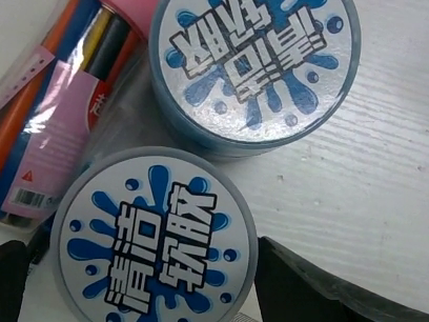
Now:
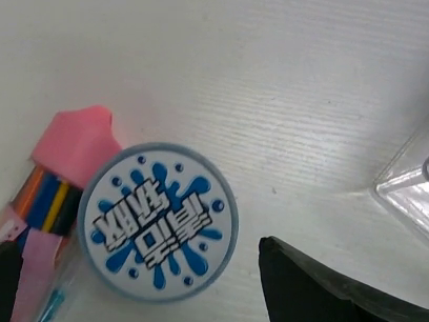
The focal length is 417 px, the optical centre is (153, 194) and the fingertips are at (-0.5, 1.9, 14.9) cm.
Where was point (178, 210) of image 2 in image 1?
[282, 28]
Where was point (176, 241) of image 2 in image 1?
[277, 68]
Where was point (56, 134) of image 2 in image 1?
out of view
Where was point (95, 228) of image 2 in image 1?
[172, 47]
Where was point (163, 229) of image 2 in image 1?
[261, 53]
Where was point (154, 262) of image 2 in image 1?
[247, 94]
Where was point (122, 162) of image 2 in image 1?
out of view
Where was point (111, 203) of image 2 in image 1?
[195, 15]
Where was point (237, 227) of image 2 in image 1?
[357, 55]
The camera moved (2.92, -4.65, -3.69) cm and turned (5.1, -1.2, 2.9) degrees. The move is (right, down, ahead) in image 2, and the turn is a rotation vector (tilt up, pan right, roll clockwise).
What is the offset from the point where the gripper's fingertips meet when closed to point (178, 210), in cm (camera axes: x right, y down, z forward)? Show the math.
Match in image 1: (282, 28)
Lens distortion: small
Without the rotation = (282, 28) rotated by (-5.1, 1.2, -2.9) degrees = (280, 62)
Parallax in y = 62 - 210 = -148 px
Pixels from centre = 62 - 194 = -132 px
Depth = (focal length * move down - pixels from centre * move ahead) / parallax = (417 * (-4.65) - (-132) * (-3.69)) / (-148) = (-1939.05 - 487.08) / (-148) = -2426.13 / (-148) = 16.4 cm
Right of the camera = (x - centre x) * depth / focal length = (178 - 153) * 16.4 / 417 = 1.0 cm
Down from the camera = (y - centre y) * depth / focal length = (210 - 194) * 16.4 / 417 = 0.6 cm
Offset = (right, down, depth) - fingertips = (1.0, 0.6, 16.4) - (-0.5, 1.9, 14.9) = (1.5, -1.3, 1.5) cm
Would the fingertips close on that exact spot? no
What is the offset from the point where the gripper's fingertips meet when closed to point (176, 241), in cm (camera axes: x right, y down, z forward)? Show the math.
Match in image 1: (277, 68)
Lens distortion: small
Without the rotation = (277, 68) rotated by (-5.1, 1.2, -2.9) degrees = (278, 101)
Parallax in y = 101 - 241 = -140 px
Pixels from centre = 101 - 194 = -93 px
Depth = (focal length * move down - pixels from centre * move ahead) / parallax = (417 * (-4.65) - (-93) * (-3.69)) / (-140) = (-1939.05 - 343.17) / (-140) = -2282.22 / (-140) = 16.3 cm
Right of the camera = (x - centre x) * depth / focal length = (176 - 153) * 16.3 / 417 = 0.9 cm
Down from the camera = (y - centre y) * depth / focal length = (241 - 194) * 16.3 / 417 = 1.8 cm
Offset = (right, down, depth) - fingertips = (0.9, 1.8, 16.3) - (-0.5, 1.9, 14.9) = (1.4, -0.1, 1.4) cm
Would the fingertips close on that exact spot? maybe
